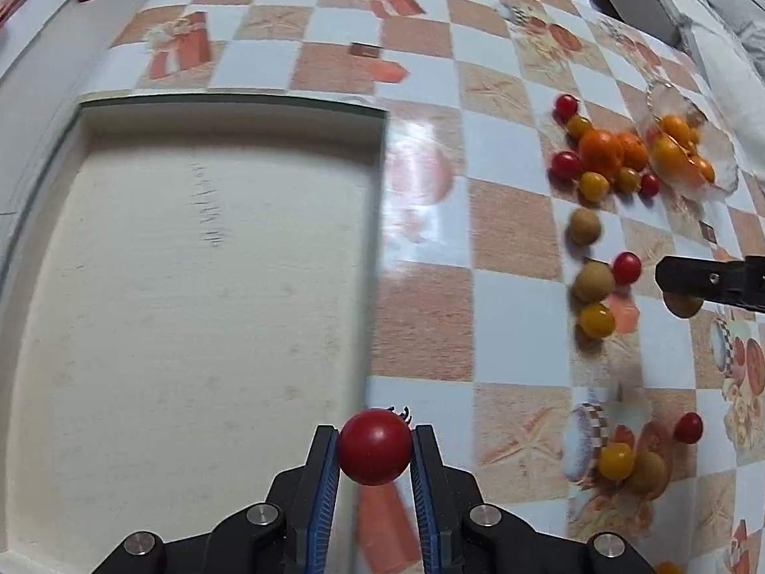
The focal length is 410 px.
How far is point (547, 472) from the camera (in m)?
0.206
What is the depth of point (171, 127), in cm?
21.9
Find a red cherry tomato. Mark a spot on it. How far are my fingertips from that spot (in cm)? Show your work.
Where the fingertips would meet: at (374, 438), depth ≈ 13.1 cm
Red cherry tomato: at (376, 437), depth ≈ 11.3 cm
Forward = object depth − fingertip depth = 11.3 − 13.1 = -1.8 cm
Right of the fingertips ≈ 0.1 cm
Down from the fingertips ≈ -0.5 cm
Distance = √(forward² + right² + down²) = √((-1.8)² + 0.1² + (-0.5)²) = 1.9 cm
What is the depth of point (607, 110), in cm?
30.1
